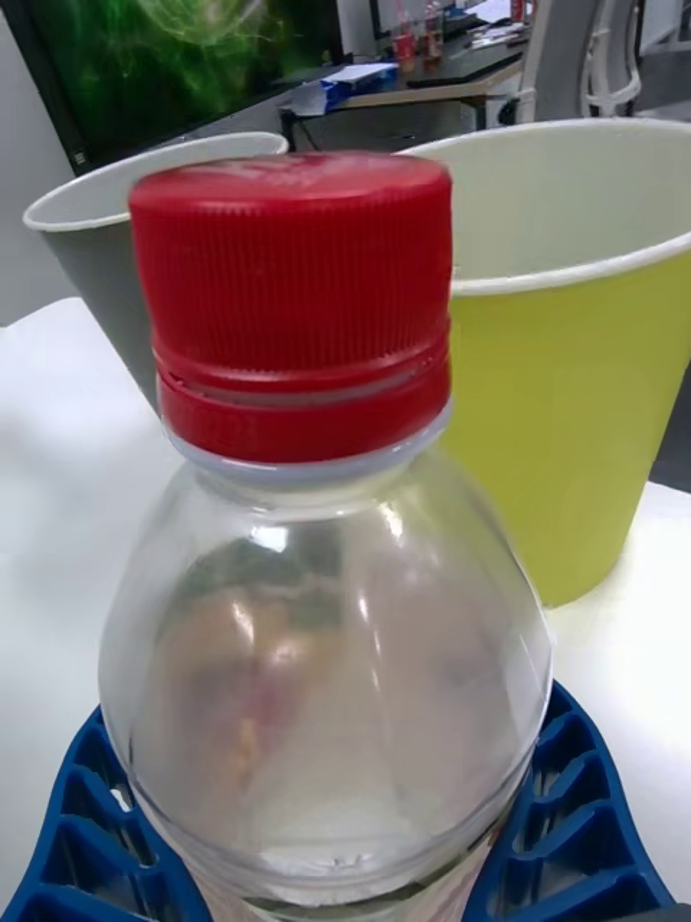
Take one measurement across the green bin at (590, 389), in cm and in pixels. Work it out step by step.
Real size ≈ 26.3 cm
Opposite edges: (547, 124), (607, 572)
Size in the image = √((607 − 547)² + (572 − 124)²) = 452 px
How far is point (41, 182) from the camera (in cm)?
157.8
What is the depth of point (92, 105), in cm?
133.2
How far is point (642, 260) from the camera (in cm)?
18.1
